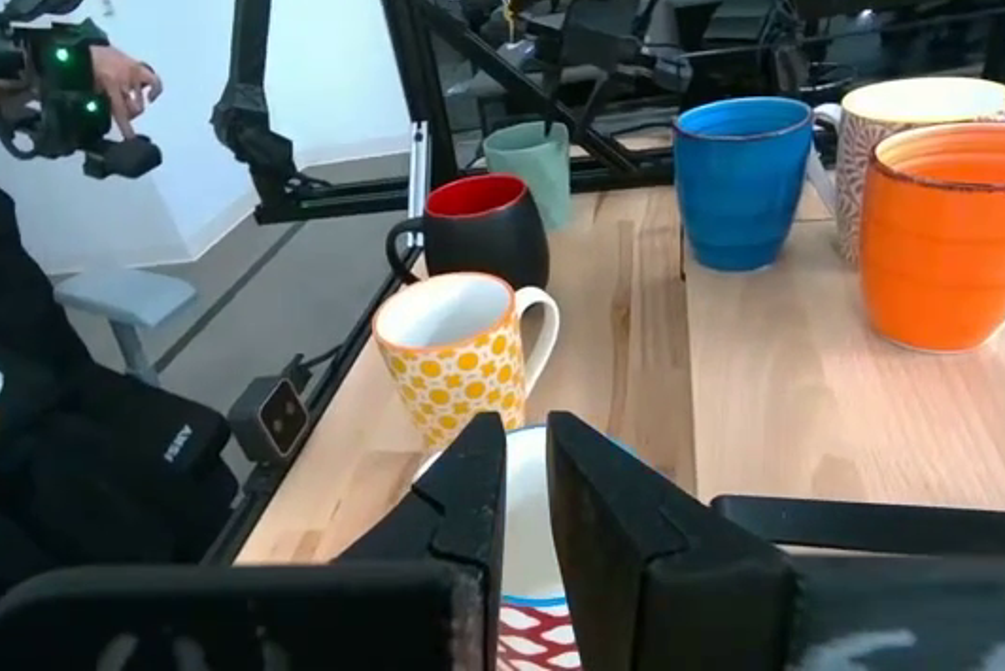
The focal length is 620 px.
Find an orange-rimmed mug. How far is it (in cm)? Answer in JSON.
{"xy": [922, 229], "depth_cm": 29.4}
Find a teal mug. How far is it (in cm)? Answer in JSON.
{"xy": [524, 150], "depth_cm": 60.9}
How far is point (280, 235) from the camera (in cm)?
318.3
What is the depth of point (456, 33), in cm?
67.1
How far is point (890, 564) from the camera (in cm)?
3.6
